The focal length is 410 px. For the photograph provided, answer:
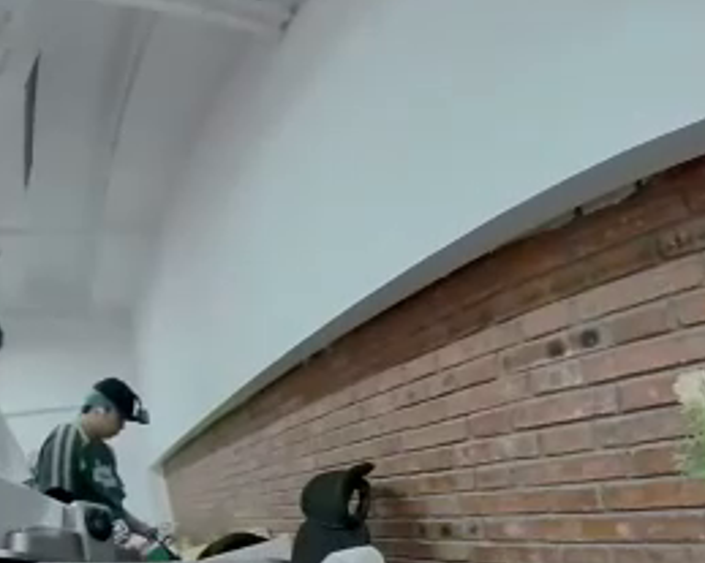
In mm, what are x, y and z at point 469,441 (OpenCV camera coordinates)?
(250, 347, 841)

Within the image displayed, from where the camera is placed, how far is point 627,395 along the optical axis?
0.571 metres

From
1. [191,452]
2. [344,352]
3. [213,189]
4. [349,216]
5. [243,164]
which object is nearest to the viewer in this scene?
[349,216]

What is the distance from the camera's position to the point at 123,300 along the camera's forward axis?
426.6cm

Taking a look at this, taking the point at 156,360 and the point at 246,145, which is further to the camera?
the point at 156,360

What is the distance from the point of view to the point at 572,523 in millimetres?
586

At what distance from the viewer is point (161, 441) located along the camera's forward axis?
307.9 cm

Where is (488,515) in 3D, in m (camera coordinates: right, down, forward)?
(0.278, 0.496, 0.754)

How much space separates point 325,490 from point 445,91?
96.4 cm

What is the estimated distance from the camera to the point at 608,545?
1.697 ft

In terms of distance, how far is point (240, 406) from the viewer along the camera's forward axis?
209.7 cm

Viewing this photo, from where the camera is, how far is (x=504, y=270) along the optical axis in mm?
854

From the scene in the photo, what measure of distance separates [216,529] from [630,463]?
9.120ft

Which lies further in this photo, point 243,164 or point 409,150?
point 243,164

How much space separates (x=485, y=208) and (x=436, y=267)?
0.636ft

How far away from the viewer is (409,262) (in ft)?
3.001

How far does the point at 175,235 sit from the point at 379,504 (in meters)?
2.420

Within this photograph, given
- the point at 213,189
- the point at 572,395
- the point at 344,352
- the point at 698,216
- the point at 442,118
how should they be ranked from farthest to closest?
the point at 213,189 > the point at 344,352 > the point at 442,118 > the point at 572,395 > the point at 698,216

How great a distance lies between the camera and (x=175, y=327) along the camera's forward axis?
2.692m

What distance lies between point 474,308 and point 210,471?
7.764 feet

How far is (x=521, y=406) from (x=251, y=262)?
121.2cm

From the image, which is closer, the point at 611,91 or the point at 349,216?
the point at 611,91

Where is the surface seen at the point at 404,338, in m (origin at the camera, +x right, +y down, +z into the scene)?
(0.130, 0.144, 1.087)
